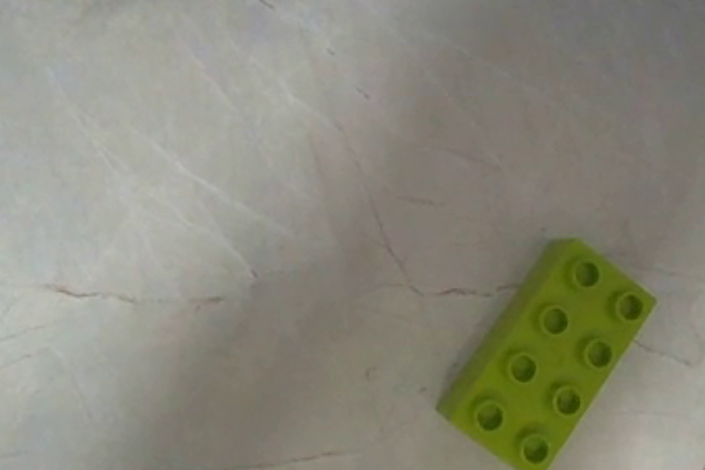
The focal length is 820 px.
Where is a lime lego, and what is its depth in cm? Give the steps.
Position in the image: (549, 354)
Edges: (484, 448), (611, 264)
Apparent span = sqrt((611 - 484)^2 + (448 - 264)^2) = 224 px
Actual span: about 6.3 cm
Depth = focal length * actual span / apparent span = 820 * 6.3 / 224 = 23.1 cm
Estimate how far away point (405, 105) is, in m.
0.247
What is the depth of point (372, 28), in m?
0.247
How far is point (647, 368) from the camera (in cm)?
25.6
